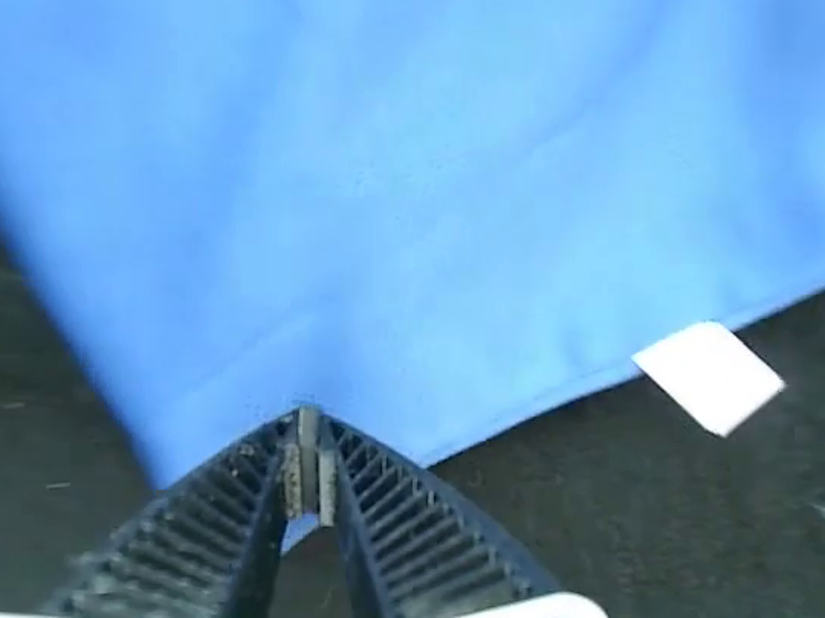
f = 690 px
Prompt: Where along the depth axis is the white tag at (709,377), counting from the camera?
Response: 13.8 centimetres from the camera.

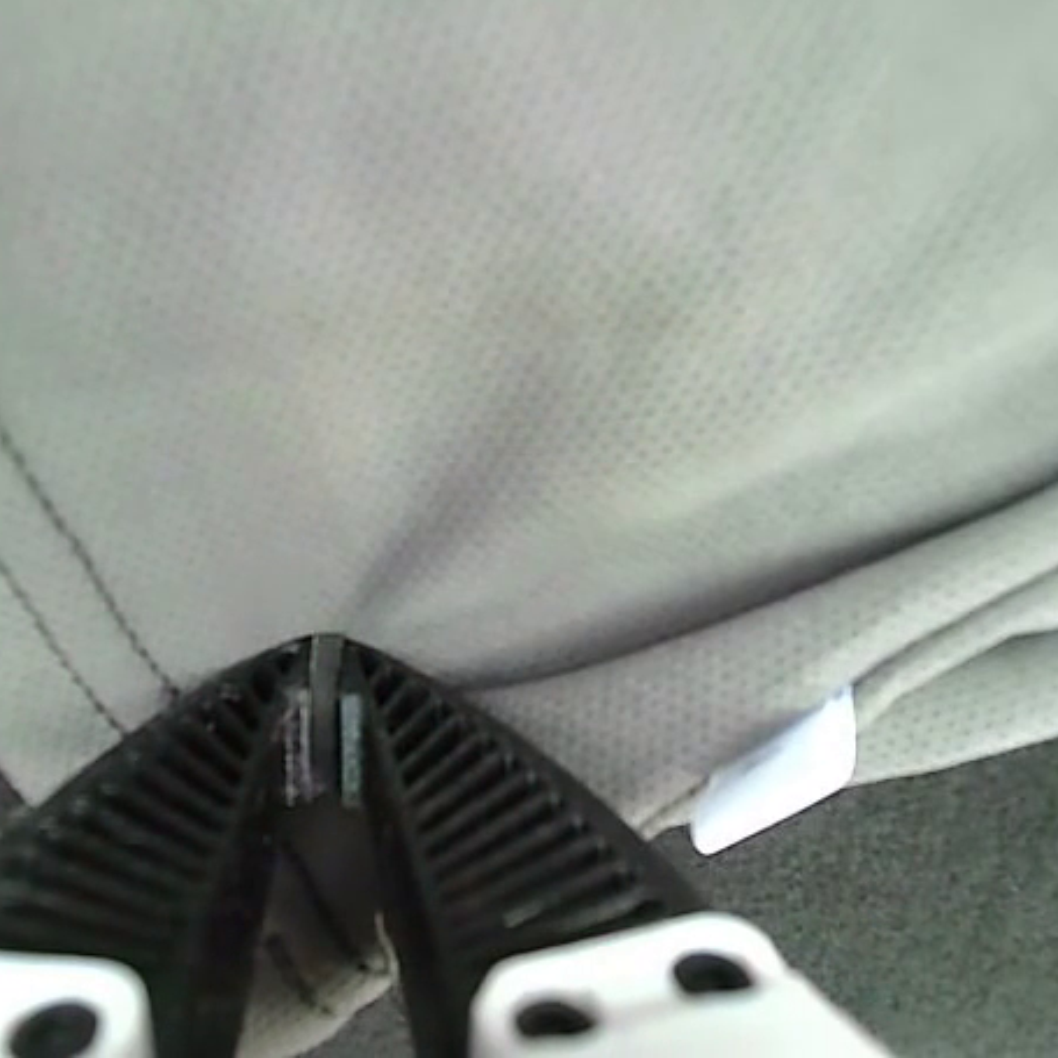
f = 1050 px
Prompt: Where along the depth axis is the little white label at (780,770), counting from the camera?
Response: 16.4 centimetres from the camera.

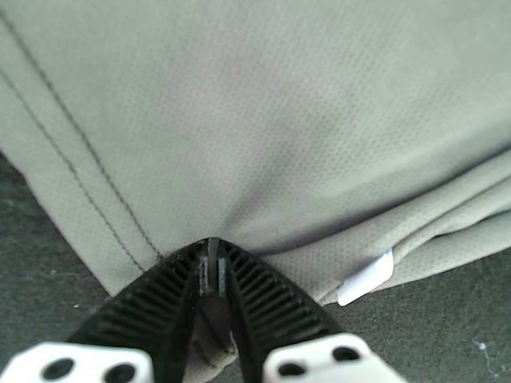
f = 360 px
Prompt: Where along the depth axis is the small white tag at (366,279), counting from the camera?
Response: 15.4 centimetres from the camera.

